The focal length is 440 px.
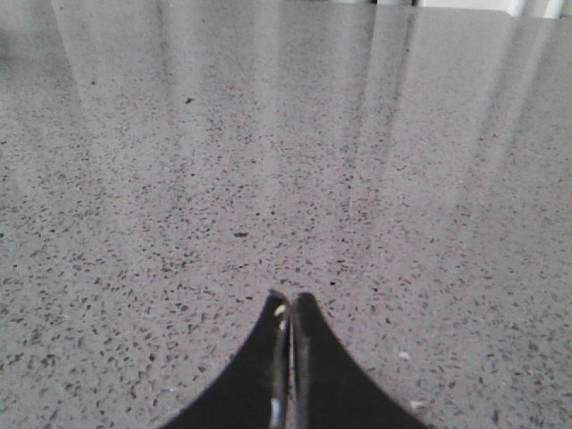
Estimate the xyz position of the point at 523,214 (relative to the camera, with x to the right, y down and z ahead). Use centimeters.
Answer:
(12.0, 0.5, 22.7)

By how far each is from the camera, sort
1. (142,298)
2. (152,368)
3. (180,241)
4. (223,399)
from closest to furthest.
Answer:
(223,399) < (152,368) < (142,298) < (180,241)

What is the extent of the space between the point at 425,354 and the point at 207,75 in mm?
285

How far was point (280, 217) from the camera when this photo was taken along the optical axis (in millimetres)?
216

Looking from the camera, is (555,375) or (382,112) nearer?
(555,375)

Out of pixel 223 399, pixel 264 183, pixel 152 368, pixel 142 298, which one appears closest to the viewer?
pixel 223 399

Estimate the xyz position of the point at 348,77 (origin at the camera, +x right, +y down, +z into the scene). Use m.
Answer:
(0.050, -0.108, 0.372)

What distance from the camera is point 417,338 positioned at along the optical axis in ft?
0.53

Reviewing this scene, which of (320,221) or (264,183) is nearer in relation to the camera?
(320,221)

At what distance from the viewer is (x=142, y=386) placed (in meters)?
0.14

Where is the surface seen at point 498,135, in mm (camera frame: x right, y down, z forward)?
(141, -47, 297)

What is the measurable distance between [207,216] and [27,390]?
101 millimetres

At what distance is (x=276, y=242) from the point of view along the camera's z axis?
7.93 inches

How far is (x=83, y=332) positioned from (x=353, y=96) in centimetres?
25.6

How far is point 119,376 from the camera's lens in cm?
14.5

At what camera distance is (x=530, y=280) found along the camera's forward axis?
190mm

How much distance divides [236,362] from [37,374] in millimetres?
104

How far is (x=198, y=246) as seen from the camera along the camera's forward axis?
197 mm

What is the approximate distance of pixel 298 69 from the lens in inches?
15.06

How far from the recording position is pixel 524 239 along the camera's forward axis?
0.21 metres

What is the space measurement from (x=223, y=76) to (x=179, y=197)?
0.17m

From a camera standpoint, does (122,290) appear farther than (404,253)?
No
